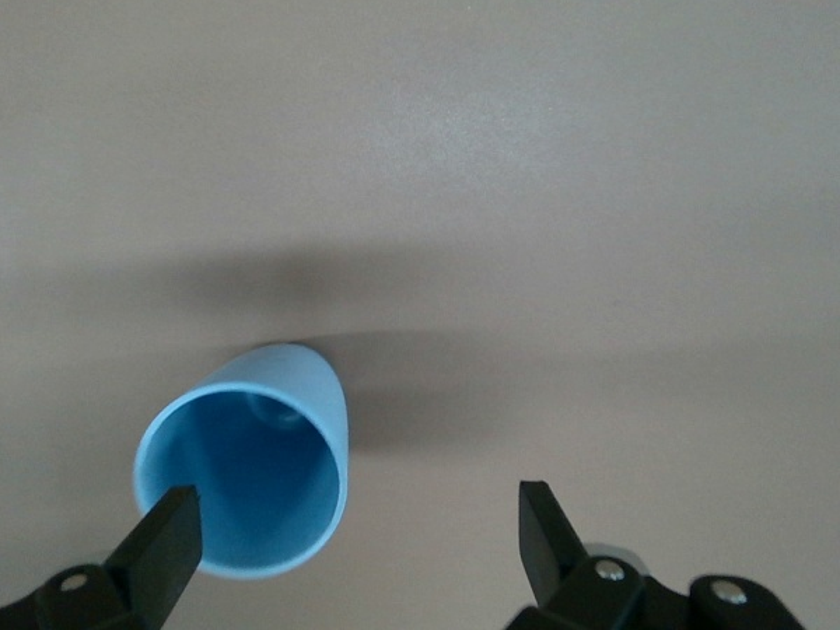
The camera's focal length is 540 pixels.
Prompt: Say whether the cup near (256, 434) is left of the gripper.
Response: yes

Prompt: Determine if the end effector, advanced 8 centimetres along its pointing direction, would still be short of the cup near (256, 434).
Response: yes

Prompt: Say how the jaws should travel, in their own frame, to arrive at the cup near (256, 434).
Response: left 6.2 centimetres, down 2.9 centimetres, forward 12.4 centimetres

